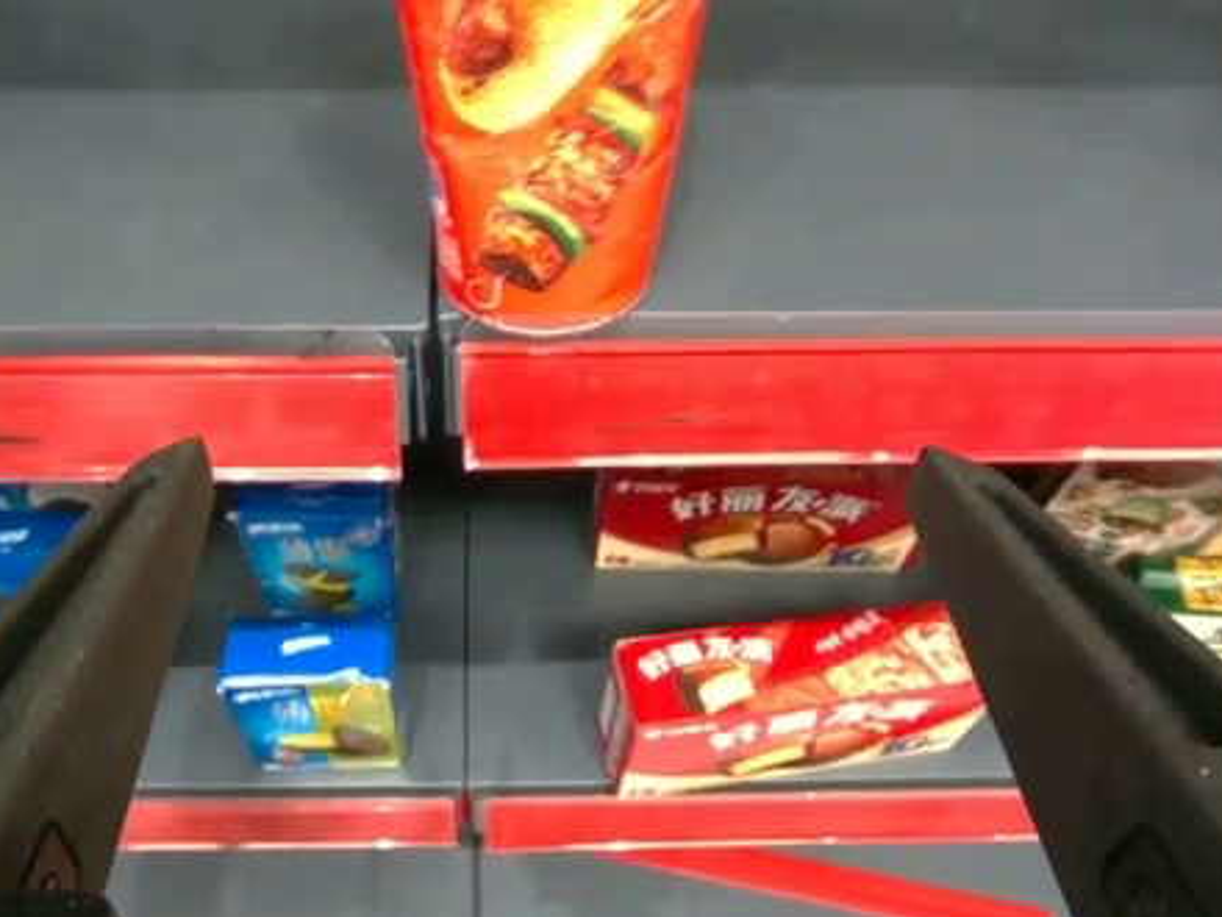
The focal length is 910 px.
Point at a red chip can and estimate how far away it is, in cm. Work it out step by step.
Pixel: (548, 154)
Edge pixels: (431, 168), (676, 168)
Apparent size = 676 - 431 = 245 px
Physical size ≈ 6.6 cm
Distance from the camera = focal length · physical size / apparent size = 910 · 6.6 / 245 = 24.5 cm
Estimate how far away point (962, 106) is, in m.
0.34
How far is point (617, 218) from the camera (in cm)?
24.4
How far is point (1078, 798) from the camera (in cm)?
8.8
